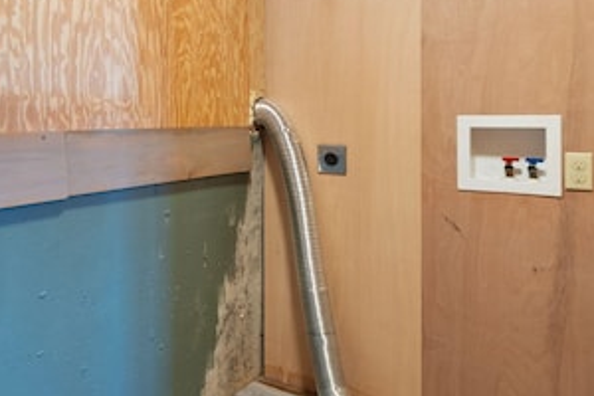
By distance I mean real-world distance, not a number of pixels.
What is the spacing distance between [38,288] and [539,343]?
1.47 m

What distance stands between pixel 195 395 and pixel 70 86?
1139mm

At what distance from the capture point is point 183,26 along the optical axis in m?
1.58

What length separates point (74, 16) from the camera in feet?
3.88

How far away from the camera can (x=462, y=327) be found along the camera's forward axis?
1.91 m

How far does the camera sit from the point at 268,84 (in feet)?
6.74

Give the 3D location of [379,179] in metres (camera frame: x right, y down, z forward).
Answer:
(0.26, -0.08, 1.94)

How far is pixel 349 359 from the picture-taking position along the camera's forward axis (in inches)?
81.3

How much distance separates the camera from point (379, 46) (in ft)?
6.12

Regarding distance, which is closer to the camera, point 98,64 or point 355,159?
point 98,64

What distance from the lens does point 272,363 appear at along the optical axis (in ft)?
7.21

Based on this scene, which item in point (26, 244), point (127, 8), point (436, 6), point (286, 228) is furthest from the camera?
point (286, 228)

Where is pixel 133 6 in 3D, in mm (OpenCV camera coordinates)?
(-467, -549, 1372)

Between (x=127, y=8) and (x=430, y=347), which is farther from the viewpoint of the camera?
(x=430, y=347)

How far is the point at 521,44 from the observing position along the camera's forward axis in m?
1.72

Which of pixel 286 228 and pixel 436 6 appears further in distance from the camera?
pixel 286 228

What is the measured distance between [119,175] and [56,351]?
0.47 meters

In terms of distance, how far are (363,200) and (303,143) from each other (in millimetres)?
297

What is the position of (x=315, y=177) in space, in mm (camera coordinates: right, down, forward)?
(49, -87, 2023)

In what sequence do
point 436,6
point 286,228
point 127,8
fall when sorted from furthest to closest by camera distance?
point 286,228
point 436,6
point 127,8

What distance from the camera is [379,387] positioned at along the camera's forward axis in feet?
6.69

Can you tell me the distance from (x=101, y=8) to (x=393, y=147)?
1091 millimetres

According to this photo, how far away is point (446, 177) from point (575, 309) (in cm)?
49
